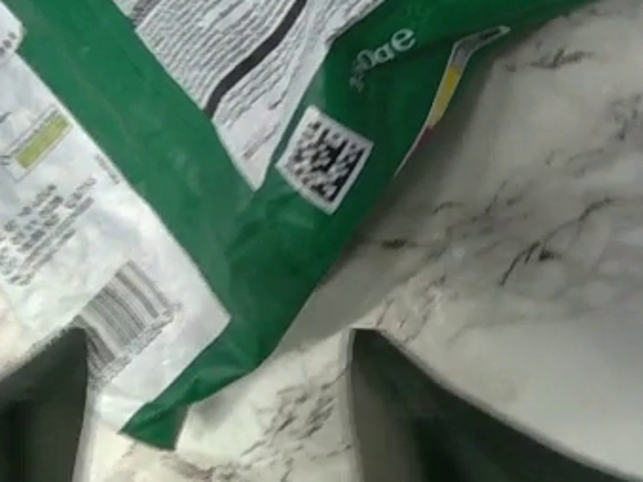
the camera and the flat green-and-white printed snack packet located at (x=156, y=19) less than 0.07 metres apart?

no

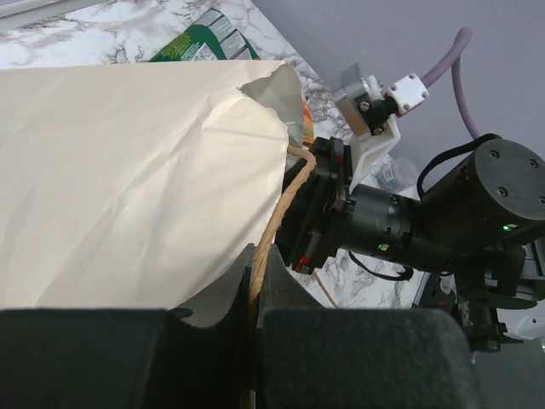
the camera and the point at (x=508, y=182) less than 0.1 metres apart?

no

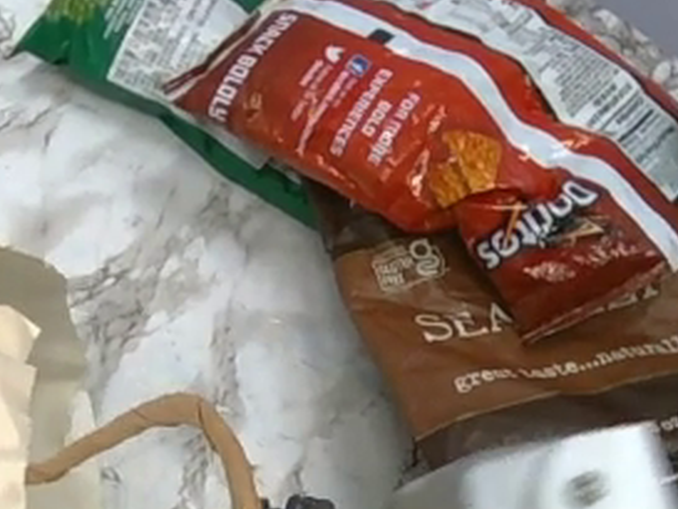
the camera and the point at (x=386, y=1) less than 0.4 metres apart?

no

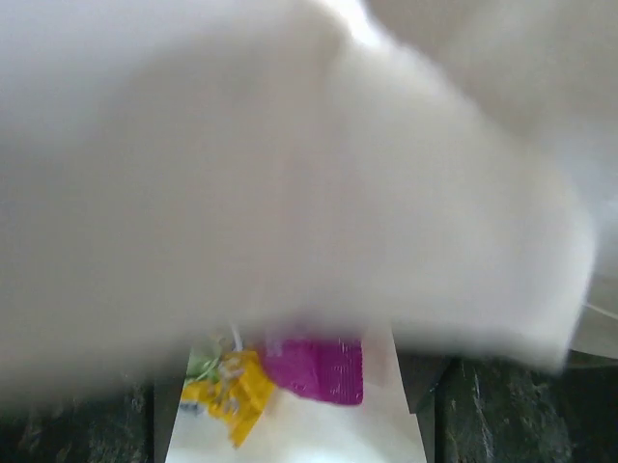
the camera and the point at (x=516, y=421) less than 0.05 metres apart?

no

